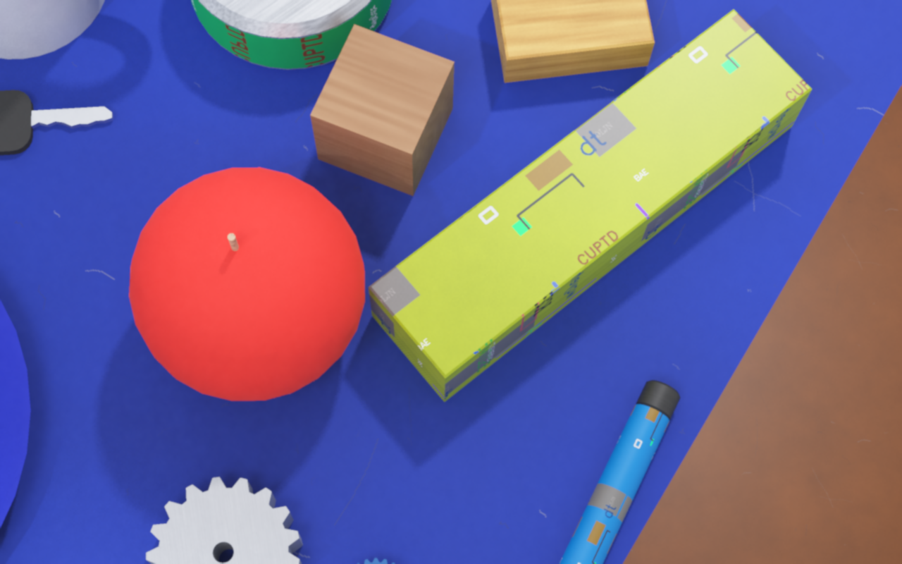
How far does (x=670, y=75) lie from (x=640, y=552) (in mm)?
753

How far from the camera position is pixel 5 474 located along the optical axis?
54.0 centimetres

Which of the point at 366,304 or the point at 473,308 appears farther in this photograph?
the point at 366,304

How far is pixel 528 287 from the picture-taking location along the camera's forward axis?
544 millimetres

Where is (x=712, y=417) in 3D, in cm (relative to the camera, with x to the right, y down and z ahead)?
(22.4, 11.7, 129.5)

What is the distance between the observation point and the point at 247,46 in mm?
593

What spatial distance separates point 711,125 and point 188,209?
7.76 inches

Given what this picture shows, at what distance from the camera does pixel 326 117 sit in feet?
1.834

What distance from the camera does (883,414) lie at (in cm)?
129.8

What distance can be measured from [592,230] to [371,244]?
0.296ft

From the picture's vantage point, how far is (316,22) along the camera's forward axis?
57.9cm

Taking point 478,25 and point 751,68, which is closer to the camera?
point 751,68

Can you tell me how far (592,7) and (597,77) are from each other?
0.030 metres

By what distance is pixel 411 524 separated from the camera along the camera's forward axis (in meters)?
0.552

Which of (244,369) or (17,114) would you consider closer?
(244,369)

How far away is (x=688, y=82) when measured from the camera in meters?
0.571

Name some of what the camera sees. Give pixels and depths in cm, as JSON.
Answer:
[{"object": "box", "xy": [586, 204], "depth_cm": 55.5}]

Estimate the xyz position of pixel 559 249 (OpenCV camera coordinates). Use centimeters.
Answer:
(4.0, -1.2, 54.9)
